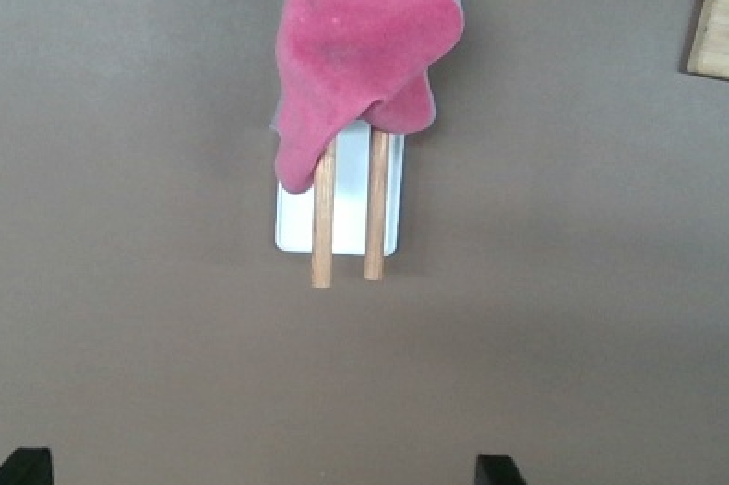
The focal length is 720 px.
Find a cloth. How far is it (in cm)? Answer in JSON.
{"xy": [371, 15], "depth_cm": 47.6}
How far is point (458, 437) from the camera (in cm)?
66.6
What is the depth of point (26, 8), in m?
0.610
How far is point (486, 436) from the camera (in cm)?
66.5
